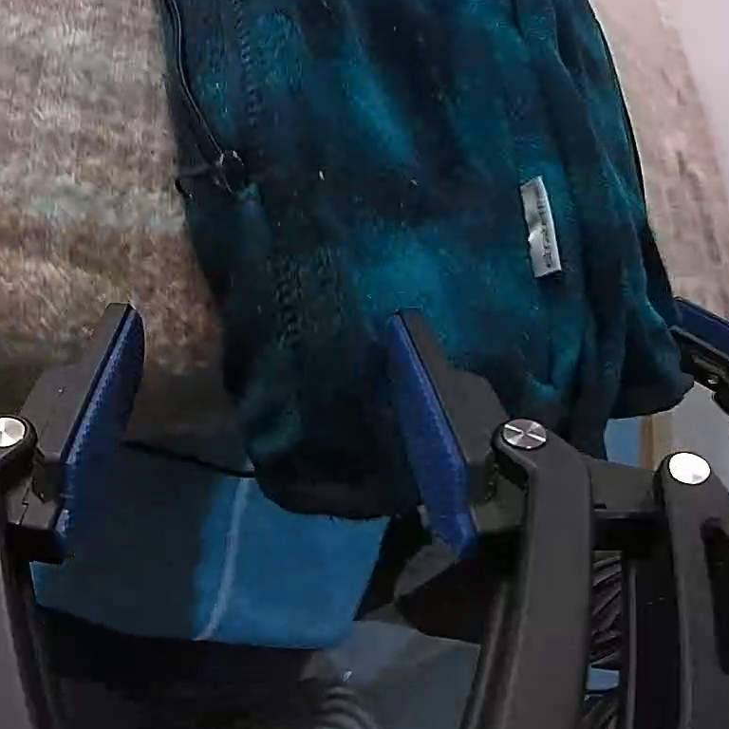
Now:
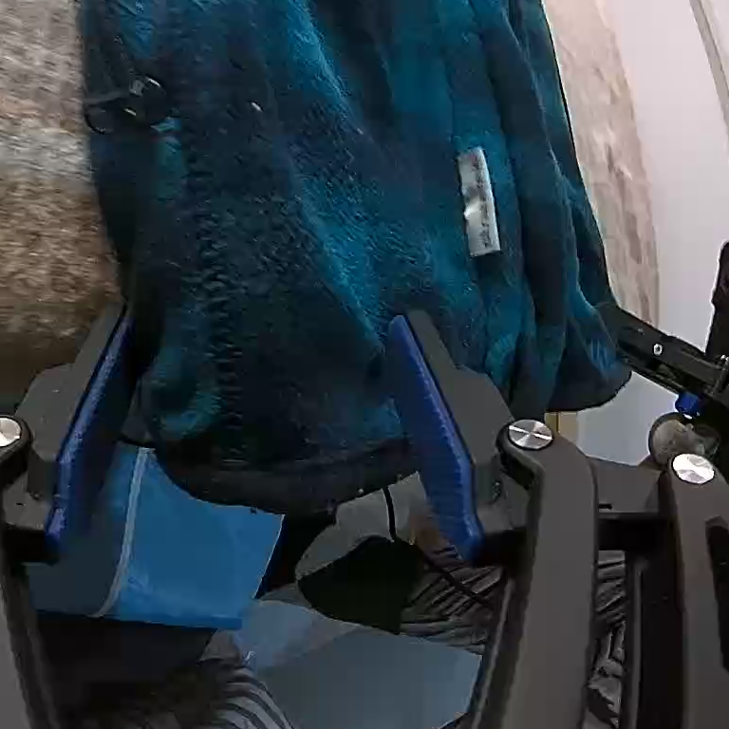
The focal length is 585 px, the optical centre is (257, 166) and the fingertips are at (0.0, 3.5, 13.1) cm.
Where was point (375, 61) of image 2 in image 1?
[439, 109]
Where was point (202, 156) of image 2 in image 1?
[281, 218]
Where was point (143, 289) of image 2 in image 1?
[233, 331]
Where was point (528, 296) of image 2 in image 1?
[588, 311]
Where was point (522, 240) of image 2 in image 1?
[582, 259]
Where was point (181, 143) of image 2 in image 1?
[263, 208]
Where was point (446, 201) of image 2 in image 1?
[511, 229]
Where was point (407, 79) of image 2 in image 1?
[470, 121]
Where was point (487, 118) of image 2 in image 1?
[544, 148]
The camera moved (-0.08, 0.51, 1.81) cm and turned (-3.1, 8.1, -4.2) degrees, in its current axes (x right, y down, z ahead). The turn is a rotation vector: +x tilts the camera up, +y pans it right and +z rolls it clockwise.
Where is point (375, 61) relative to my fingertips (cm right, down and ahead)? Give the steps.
Same point in image 1: (439, 109)
Lens distortion: small
Corrected for the turn = (439, 109) rotated by (3.1, -8.1, 4.2) degrees = (357, 89)
Shift in y = 89 - 61 = 28 px
Pixels from centre = 89 - 166 = -77 px
Depth = (focal length * move down - pixels from centre * move ahead) / shift = (585 * 0.51 - (-77) * 1.81) / 28 = (298.35 - (-139.37)) / 28 = 437.72 / 28 = 15.6 cm
Right of the camera = (x - centre x) * depth / focal length = (375 - 257) * 15.6 / 585 = 3.1 cm
Down from the camera = (y - centre y) * depth / focal length = (61 - 166) * 15.6 / 585 = -2.8 cm
Offset = (right, down, depth) - fingertips = (3.1, -2.8, 15.6) - (0.0, 3.5, 13.1) = (3.1, -6.3, 2.5) cm
Would the fingertips close on that exact spot? no
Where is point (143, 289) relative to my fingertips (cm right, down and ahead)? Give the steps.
Same point in image 1: (233, 331)
Lens distortion: too large to triangulate
Estimated depth ~ 11.1 cm
Right of the camera = (x - centre x) * depth / focal length = (143 - 257) * 11.1 / 585 = -2.2 cm
Down from the camera = (y - centre y) * depth / focal length = (289 - 166) * 11.1 / 585 = 2.3 cm
Offset = (right, down, depth) - fingertips = (-2.2, 2.3, 11.1) - (0.0, 3.5, 13.1) = (-2.2, -1.2, -2.0) cm
Would the fingertips close on that exact spot? maybe
